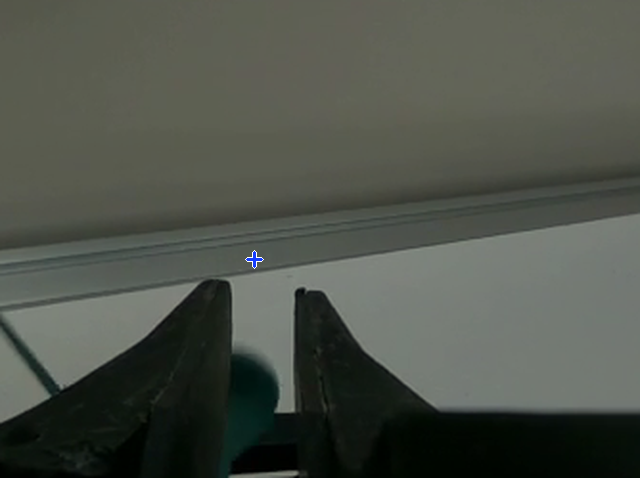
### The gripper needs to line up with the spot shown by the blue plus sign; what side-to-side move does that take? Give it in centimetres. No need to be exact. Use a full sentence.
With respect to the gripper tips, the lateral displacement of the spot shown by the blue plus sign is 2 centimetres left.

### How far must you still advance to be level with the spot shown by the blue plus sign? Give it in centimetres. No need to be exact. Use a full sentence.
The spot shown by the blue plus sign lies ahead of the gripper tips, along the gripper axis, by 20 centimetres.

